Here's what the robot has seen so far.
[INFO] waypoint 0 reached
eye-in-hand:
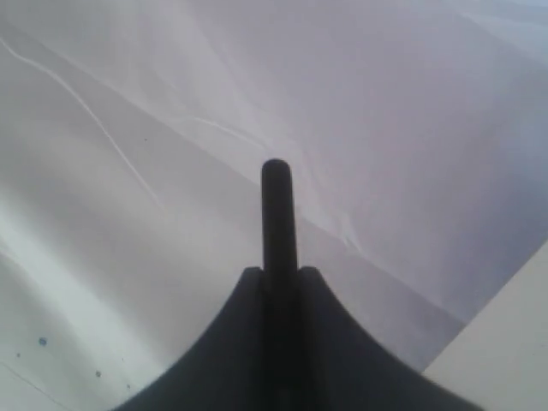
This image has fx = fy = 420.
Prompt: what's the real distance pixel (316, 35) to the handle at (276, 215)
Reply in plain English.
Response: Looks like 31.8 cm.

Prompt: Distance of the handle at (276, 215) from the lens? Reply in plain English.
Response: Looks like 12.1 cm.

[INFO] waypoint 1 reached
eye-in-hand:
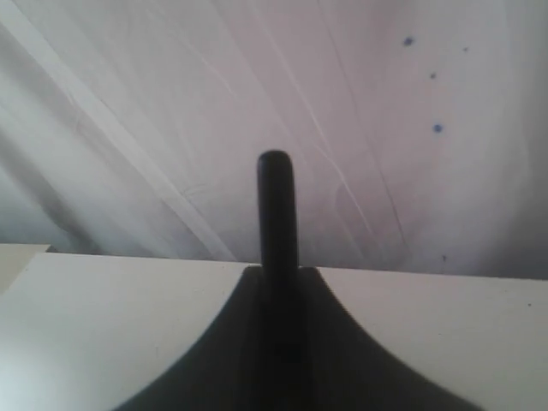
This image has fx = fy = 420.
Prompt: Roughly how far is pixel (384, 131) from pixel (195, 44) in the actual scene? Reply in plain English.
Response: Estimated: 24.2 cm.

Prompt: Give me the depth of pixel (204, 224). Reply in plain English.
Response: Somewhere near 81.3 cm.

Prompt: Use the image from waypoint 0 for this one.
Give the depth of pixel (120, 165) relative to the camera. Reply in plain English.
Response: Approximately 46.1 cm.

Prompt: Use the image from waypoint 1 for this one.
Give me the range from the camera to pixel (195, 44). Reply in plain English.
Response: Around 49.7 cm.

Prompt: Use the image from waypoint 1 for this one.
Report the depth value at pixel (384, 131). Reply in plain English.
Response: Roughly 48.9 cm.

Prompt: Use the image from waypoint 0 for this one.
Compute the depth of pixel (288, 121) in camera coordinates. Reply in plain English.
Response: Roughly 42.1 cm from the viewpoint.

